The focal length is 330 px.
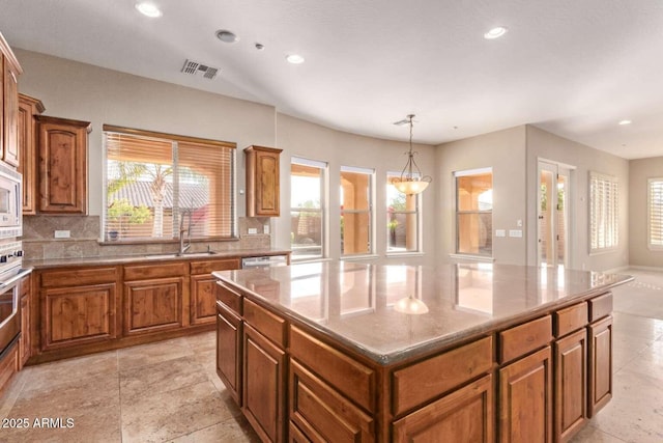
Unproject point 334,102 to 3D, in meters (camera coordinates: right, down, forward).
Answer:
(0.03, -1.60, 4.46)

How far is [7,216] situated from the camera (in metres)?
2.46

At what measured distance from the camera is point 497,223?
19.0 ft

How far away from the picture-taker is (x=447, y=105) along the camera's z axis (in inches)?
179

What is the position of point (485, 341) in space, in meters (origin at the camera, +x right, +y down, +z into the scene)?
(0.59, 0.46, 1.28)

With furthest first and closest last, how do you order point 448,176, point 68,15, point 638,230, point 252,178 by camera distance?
point 638,230 > point 448,176 > point 252,178 > point 68,15

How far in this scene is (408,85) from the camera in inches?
154

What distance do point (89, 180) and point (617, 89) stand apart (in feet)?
20.3

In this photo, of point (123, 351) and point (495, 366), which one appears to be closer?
point (495, 366)

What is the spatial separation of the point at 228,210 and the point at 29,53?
252 centimetres

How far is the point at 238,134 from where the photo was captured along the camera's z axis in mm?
4570

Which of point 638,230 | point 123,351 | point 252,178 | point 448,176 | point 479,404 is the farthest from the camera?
point 638,230

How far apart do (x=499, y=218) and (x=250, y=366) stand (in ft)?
17.1

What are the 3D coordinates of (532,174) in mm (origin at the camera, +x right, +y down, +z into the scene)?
(3310, -766, 5441)

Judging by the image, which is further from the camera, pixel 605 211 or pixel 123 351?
pixel 605 211

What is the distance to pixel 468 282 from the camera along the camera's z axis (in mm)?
2014

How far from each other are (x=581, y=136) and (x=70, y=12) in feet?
24.9

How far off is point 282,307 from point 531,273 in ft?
6.09

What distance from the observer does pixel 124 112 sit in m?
3.79

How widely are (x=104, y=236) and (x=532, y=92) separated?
531 centimetres

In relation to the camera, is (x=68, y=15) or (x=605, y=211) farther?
(x=605, y=211)

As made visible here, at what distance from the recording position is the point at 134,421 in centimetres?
212

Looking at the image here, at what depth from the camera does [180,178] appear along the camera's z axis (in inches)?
165
